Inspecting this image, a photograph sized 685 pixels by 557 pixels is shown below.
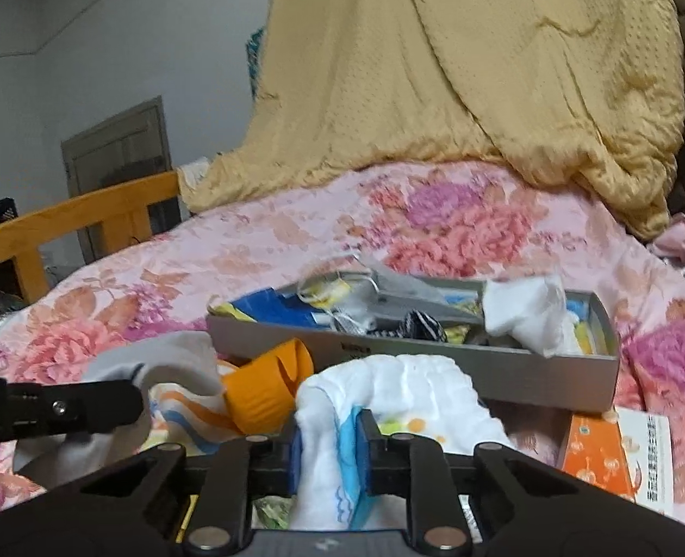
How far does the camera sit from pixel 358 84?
0.898 m

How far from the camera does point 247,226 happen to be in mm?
663

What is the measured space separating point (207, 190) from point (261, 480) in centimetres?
82.8

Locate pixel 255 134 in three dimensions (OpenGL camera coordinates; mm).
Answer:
(-253, 435, -1132)

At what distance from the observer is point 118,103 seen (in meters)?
1.616

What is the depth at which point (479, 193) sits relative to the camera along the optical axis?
695 mm

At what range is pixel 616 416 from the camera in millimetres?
212

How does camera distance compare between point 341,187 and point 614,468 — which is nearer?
point 614,468

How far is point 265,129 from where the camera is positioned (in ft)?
3.682

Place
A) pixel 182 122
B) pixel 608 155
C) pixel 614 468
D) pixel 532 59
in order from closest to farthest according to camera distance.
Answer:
1. pixel 614 468
2. pixel 608 155
3. pixel 532 59
4. pixel 182 122

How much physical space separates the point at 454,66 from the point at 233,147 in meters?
0.925

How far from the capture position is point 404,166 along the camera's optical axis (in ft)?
2.577

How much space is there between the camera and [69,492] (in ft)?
0.180

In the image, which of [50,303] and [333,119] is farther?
[333,119]

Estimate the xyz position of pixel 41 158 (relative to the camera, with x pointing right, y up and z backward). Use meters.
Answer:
(-1.848, 0.811, -1.914)

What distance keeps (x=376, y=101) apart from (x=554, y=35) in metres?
0.507

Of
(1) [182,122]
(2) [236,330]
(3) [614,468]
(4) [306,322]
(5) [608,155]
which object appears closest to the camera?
(3) [614,468]

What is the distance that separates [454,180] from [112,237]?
0.655 metres

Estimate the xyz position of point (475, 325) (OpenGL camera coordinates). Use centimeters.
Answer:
(9.5, -3.2, -27.7)

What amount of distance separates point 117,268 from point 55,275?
6.586 feet

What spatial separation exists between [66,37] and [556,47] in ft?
7.859

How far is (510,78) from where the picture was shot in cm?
80.4

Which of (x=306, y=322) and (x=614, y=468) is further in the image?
(x=306, y=322)
